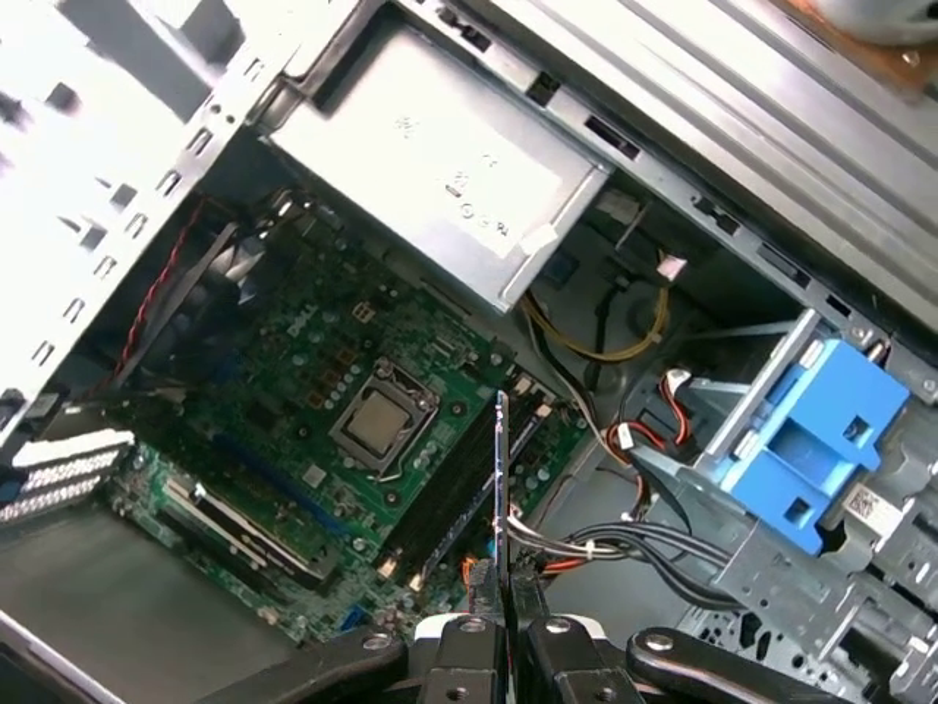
Q1. Estimate how far from the lens the CPU socket is. (Unit: centimetres) A rough figure will do. Format: JSON
A1. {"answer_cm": 39}

Q2. Looking at the picture, what's the actual width of the CPU socket, in centimetres? A rough figure will do. Format: JSON
A2. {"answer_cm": 7}

